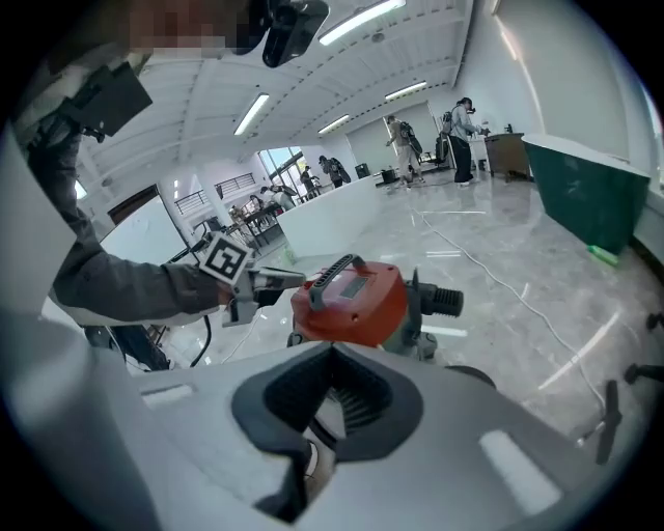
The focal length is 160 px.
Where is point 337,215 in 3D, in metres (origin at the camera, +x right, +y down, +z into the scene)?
(0.037, -0.472, 1.474)

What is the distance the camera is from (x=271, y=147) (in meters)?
4.17

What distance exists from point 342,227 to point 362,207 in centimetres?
55.4

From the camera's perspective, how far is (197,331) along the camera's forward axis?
1.34 metres

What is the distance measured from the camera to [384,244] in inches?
53.45

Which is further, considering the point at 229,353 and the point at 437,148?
the point at 437,148

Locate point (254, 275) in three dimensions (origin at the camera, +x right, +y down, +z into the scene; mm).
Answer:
(-138, 21, 253)

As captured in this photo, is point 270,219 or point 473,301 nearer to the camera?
point 473,301

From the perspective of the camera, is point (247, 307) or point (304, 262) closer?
point (247, 307)

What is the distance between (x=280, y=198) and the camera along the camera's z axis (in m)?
3.48

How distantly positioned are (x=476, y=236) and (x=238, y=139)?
510.6cm

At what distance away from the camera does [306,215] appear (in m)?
1.49

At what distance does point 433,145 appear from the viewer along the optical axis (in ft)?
14.70

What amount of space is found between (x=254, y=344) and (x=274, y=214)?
13.119 feet

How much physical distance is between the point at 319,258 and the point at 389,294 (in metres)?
1.46

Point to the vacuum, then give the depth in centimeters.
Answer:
(353, 302), 24.2 centimeters

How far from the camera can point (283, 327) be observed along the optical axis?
947mm

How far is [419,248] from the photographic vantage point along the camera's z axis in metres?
1.07
